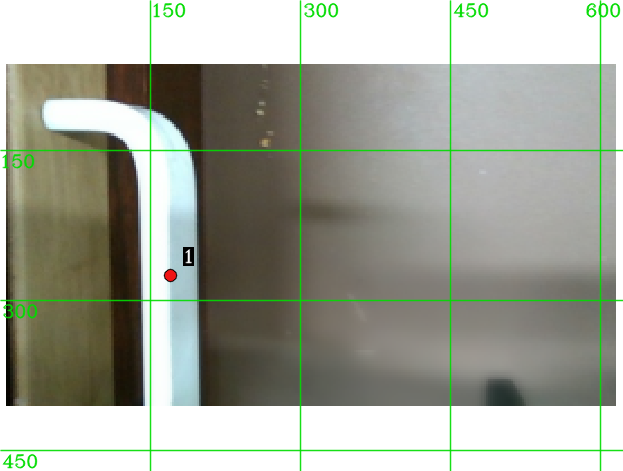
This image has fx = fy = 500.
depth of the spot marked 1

11.5 centimetres.

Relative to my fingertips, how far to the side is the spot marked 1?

Left by 3.6 centimetres.

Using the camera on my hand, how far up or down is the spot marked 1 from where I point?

Up by 4.9 centimetres.

